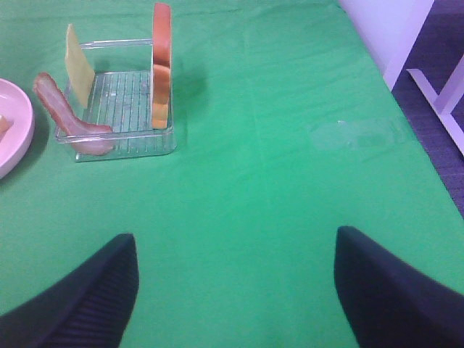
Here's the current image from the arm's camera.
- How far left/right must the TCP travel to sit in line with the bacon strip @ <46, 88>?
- Probably 19.7 centimetres to the left.
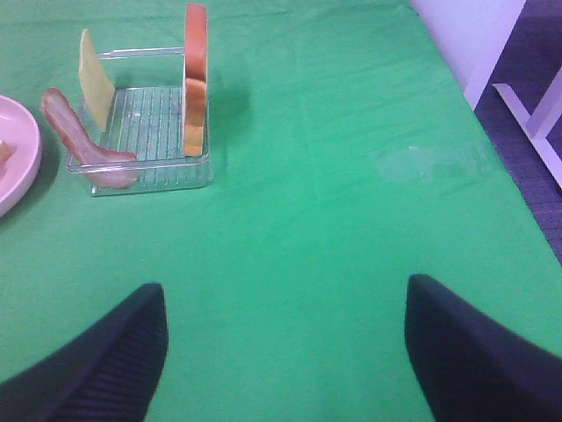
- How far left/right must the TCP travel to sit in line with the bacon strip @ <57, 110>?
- Probably 19.6 centimetres to the left.
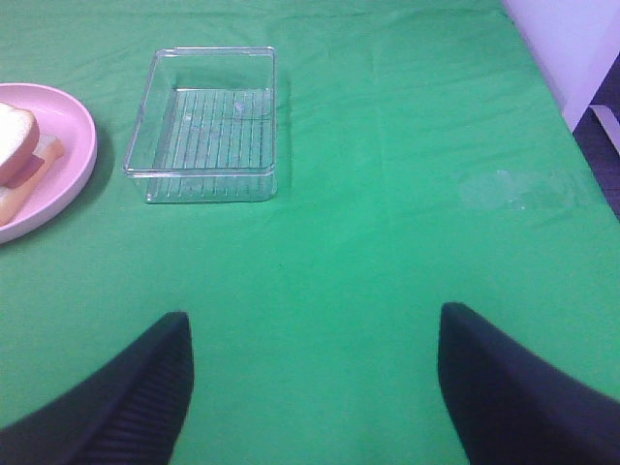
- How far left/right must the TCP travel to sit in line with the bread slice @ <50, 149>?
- Probably 24.0 centimetres to the left.
